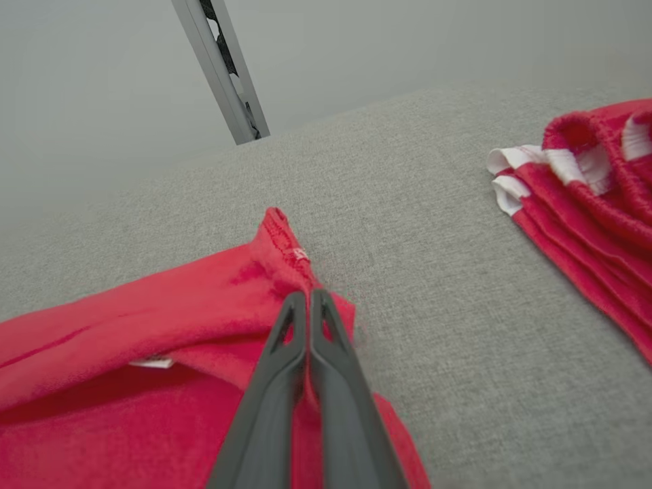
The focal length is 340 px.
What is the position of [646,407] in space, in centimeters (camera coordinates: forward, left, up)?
(10.5, -10.2, -5.2)

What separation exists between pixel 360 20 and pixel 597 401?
1.893ft

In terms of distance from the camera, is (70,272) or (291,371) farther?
(70,272)

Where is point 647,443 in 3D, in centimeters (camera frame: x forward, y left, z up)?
(9.8, -9.8, -6.0)

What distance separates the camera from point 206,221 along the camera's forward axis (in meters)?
0.233

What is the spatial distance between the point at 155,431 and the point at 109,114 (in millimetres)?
600

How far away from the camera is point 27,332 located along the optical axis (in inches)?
5.83

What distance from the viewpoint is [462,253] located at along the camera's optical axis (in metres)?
0.161

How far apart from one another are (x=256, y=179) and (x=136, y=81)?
42.4 centimetres

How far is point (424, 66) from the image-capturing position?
22.97 inches

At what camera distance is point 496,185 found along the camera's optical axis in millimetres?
181

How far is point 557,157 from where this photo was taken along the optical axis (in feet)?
0.529

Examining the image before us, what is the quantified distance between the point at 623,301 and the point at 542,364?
3.9cm

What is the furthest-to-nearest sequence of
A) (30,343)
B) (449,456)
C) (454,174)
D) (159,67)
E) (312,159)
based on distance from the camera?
(159,67)
(312,159)
(454,174)
(30,343)
(449,456)

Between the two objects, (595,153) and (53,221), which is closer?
(595,153)

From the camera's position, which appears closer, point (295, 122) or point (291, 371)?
point (291, 371)

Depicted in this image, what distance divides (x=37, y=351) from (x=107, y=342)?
44 mm

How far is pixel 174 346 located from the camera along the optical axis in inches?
4.99

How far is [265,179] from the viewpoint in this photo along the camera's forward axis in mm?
258

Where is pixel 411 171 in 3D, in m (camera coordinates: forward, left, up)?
(0.220, -0.053, 0.046)

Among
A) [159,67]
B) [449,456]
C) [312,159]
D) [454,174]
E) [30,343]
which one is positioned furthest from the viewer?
[159,67]

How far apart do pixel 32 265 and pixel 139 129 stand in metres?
0.400

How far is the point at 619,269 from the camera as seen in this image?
132 millimetres
